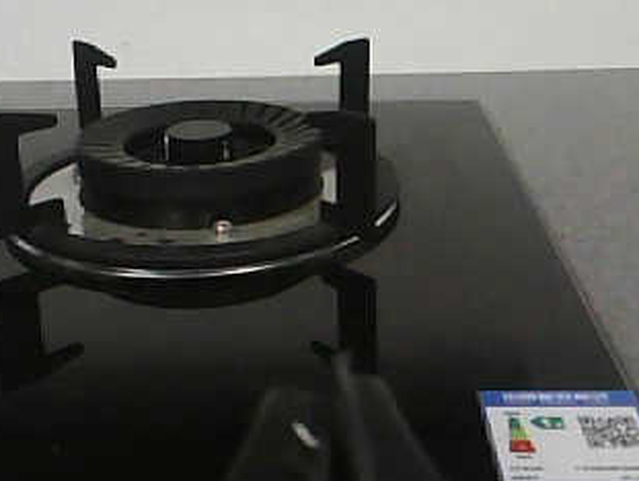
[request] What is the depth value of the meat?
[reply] no meat visible
